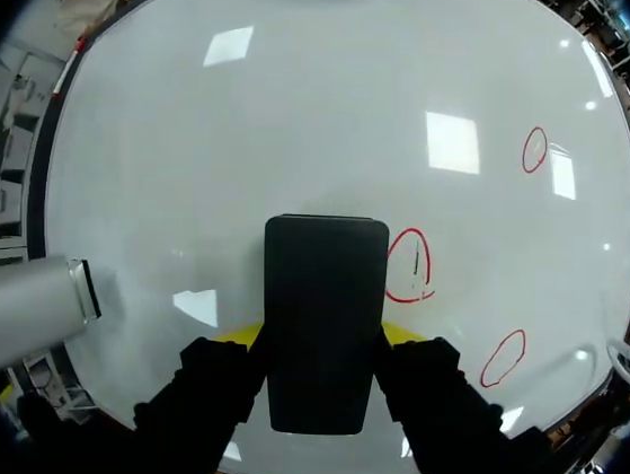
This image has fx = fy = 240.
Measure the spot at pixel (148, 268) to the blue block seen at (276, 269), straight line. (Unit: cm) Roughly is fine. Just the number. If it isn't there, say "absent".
absent
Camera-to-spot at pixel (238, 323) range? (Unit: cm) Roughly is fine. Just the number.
13
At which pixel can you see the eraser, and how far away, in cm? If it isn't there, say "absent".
(324, 321), 10 centimetres
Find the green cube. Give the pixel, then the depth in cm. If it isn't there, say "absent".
absent
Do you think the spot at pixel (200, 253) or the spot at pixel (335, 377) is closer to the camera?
spot at pixel (335, 377)
